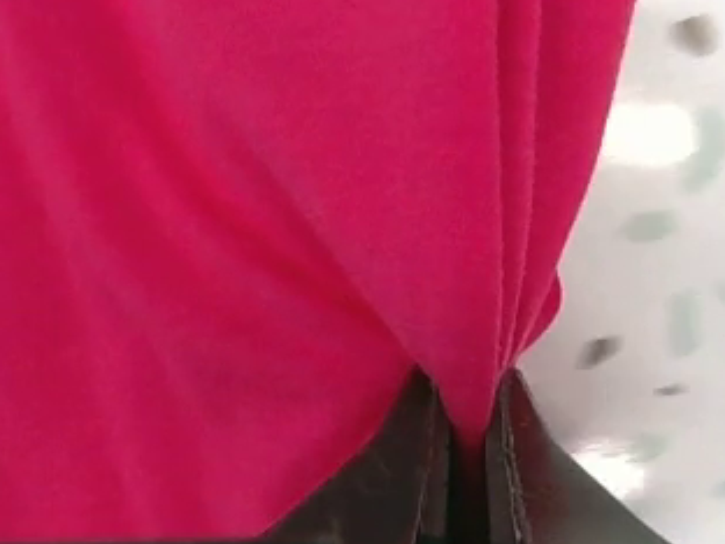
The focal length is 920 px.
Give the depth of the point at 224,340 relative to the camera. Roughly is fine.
19 cm
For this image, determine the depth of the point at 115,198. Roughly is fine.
20 cm
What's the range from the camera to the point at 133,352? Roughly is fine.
21 cm
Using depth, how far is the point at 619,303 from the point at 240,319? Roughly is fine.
10 cm
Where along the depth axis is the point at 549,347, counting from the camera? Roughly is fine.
24 cm
